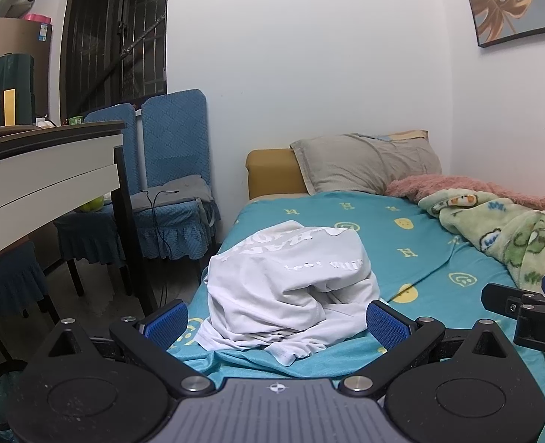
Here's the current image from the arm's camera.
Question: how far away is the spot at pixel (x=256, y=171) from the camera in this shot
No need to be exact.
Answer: About 1.22 meters

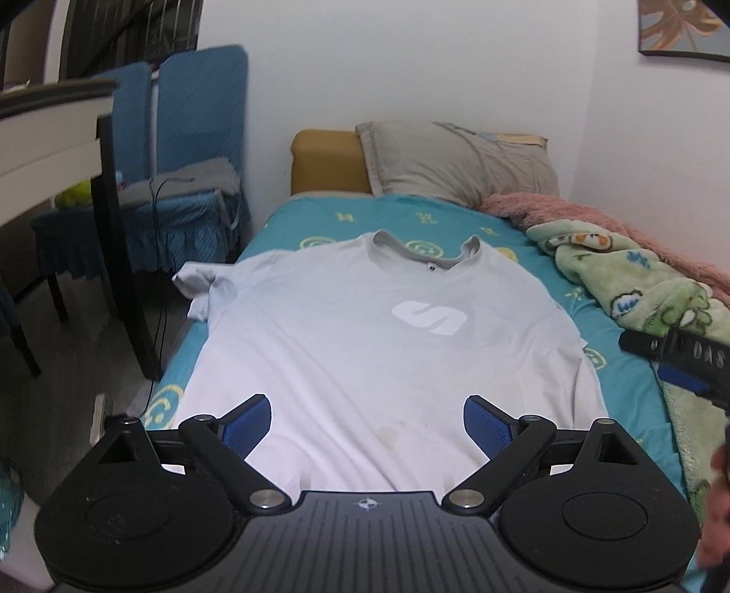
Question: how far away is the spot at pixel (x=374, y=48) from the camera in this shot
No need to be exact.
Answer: About 0.88 meters

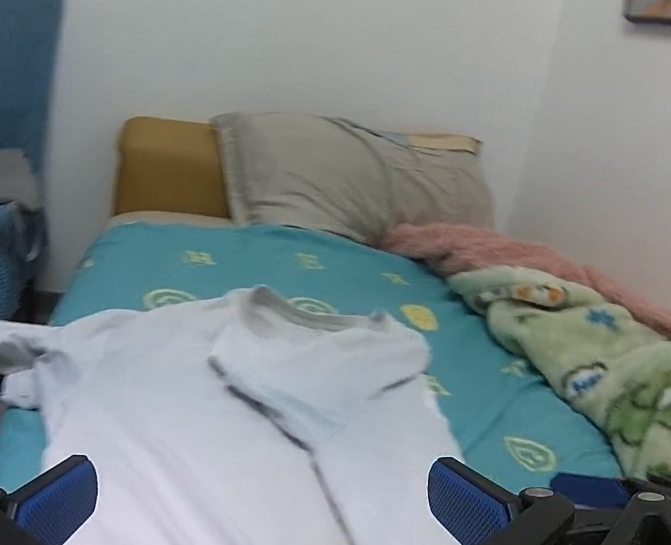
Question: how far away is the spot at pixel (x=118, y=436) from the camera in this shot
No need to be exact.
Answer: About 0.37 meters

